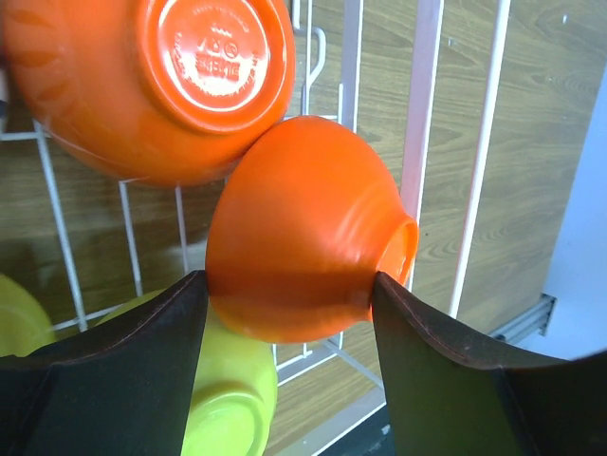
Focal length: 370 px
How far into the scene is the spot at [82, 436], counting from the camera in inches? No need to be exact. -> around 3 inches
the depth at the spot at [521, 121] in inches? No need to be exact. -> around 19 inches
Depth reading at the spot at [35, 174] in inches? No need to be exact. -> around 7 inches
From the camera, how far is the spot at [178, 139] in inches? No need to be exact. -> around 5 inches
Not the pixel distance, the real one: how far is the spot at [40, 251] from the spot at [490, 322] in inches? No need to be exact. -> around 25 inches
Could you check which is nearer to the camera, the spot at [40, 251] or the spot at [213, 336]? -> the spot at [213, 336]
